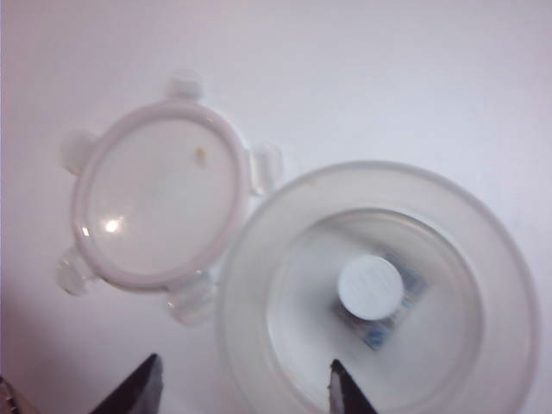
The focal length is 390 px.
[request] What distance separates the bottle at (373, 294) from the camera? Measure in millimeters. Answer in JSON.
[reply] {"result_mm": 199}
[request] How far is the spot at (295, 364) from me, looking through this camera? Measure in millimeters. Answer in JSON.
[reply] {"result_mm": 264}
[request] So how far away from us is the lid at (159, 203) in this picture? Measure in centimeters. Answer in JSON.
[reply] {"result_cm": 32.3}
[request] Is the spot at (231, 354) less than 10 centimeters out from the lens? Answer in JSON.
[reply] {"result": false}
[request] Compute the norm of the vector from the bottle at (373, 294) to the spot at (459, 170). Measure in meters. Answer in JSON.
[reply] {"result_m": 0.124}
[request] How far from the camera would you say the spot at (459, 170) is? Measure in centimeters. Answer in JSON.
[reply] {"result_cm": 27.0}
